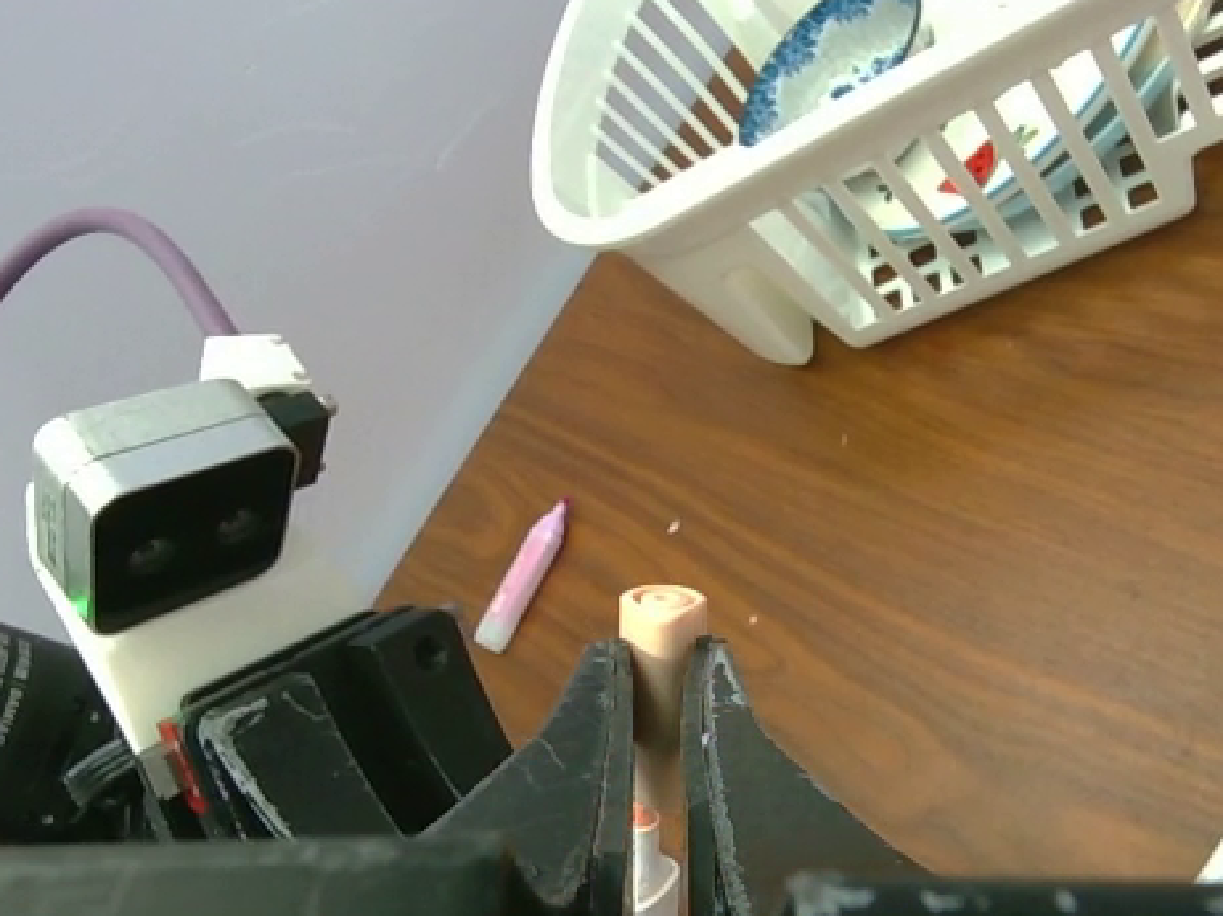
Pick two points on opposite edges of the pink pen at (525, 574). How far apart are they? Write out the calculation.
Physical size ≈ 10.0 cm
Opposite edges: (487, 646), (566, 499)
Size in the image = √((566 − 487)² + (646 − 499)²) = 167 px
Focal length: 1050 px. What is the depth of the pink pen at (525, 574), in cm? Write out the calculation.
Distance from the camera = focal length × physical size / size in the image = 1050 × 10.0 / 167 = 62.9 cm
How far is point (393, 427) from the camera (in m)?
0.737
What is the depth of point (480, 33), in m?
0.685
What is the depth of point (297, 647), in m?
0.226
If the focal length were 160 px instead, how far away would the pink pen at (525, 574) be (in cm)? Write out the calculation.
Distance from the camera = focal length × physical size / size in the image = 160 × 10.0 / 167 = 9.6 cm
